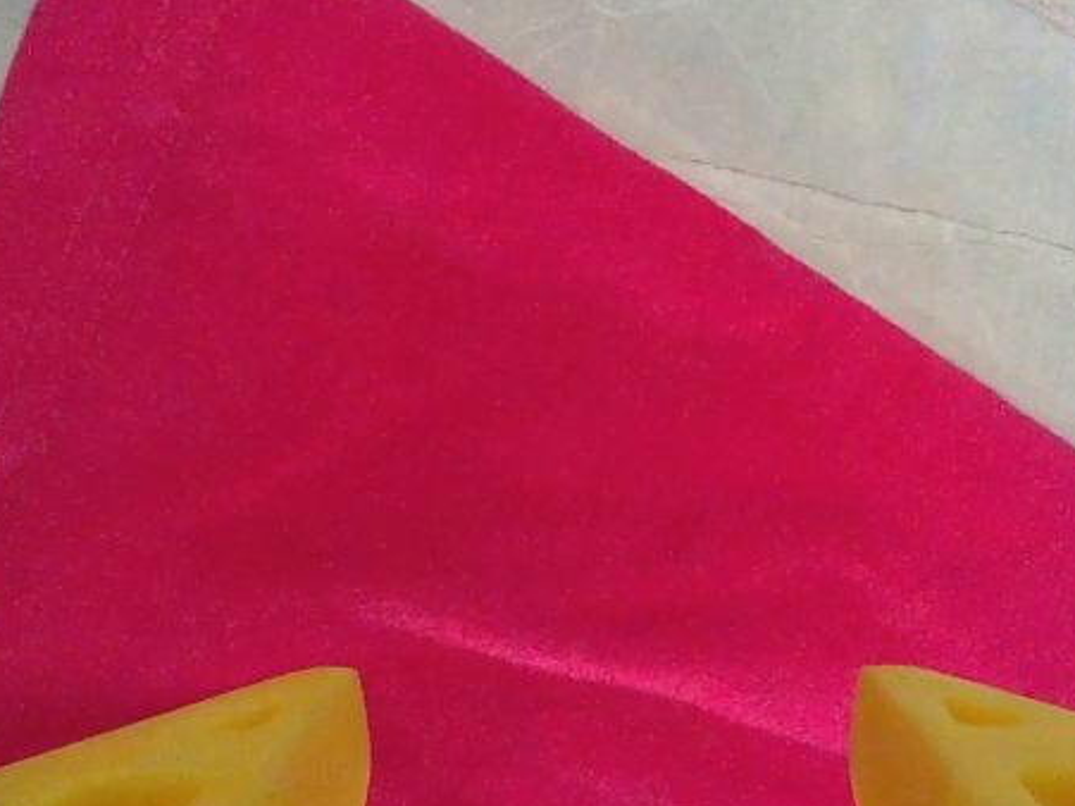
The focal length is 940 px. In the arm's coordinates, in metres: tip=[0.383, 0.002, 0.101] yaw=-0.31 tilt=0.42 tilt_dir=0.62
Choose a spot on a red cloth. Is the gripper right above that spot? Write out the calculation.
Red cloth: at (315, 354)
Going straight down, the gripper lands at: (492, 507)
Gap right in the image ≈ -0.030 m
Gap up in the image ≈ 0.028 m
Image right, in the arm's axes = (cos(yaw), sin(yaw)) = (cos(-0.31), sin(-0.31)) = (0.952, -0.305)
Image up, in the arm's axes = (-sin(yaw), cos(yaw)) = (0.305, 0.952)
Move = gap right · image right + gap up · image up = -0.030 · (0.952, -0.305) + 0.028 · (0.305, 0.952) = (-0.020, 0.036) m
Target = tip + move = (0.383, 0.002) + (-0.020, 0.036) = (0.363, 0.038) m
Distance to move = √((-0.020)² + 0.036²) = 0.041 m
Lined up (within 0.02 m)? 0.041 ≥ 0.02, so no
